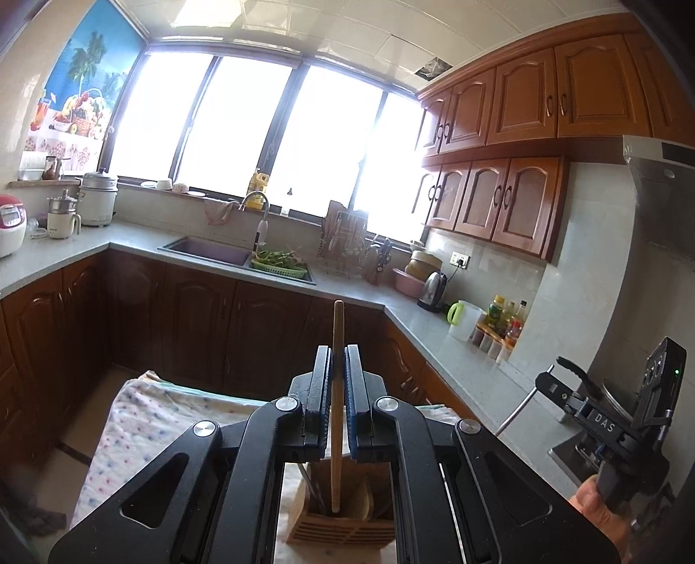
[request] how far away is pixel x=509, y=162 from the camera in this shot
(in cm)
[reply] 94.8
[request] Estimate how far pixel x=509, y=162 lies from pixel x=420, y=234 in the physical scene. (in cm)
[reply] 112.3
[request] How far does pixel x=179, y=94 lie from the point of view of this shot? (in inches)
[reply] 54.1
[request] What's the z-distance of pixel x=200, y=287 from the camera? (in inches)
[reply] 44.2
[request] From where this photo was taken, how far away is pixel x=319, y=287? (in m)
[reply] 1.285
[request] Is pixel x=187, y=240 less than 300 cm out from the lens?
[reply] yes
